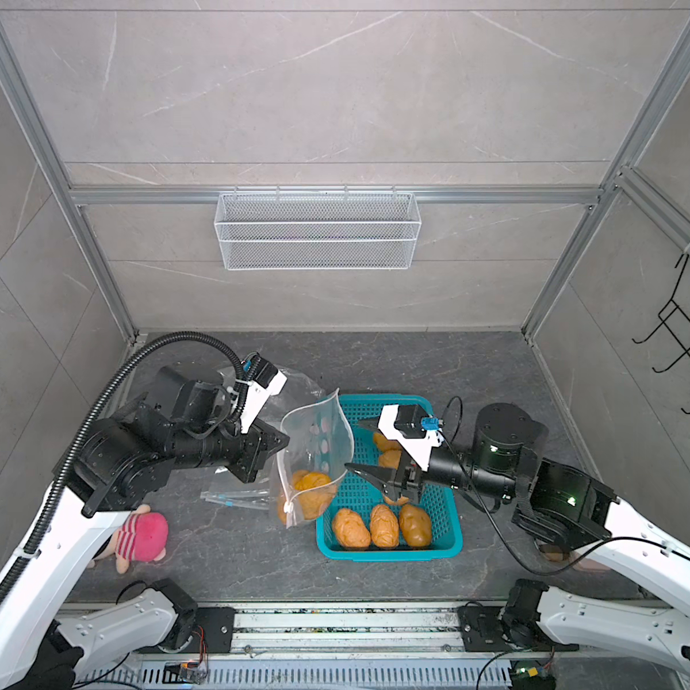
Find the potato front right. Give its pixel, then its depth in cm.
(414, 524), 82.5 cm
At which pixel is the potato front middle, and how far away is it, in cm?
(383, 527), 81.5 cm
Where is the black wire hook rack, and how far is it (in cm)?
(675, 319), 77.4 cm
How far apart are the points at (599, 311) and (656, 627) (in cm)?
71.8
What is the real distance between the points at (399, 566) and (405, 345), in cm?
59.1
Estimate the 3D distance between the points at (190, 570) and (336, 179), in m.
0.87
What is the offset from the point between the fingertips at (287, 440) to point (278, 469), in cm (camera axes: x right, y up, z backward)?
-1.3, -4.1, 0.2
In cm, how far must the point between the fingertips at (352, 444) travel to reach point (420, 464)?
10.4
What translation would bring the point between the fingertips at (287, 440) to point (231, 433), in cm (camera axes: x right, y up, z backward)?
-6.2, 2.7, 10.0
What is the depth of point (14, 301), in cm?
78.8
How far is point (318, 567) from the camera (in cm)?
82.6
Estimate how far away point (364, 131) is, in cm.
84.5
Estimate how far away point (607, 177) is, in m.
0.91
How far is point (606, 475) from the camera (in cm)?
98.8
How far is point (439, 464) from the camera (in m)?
0.51
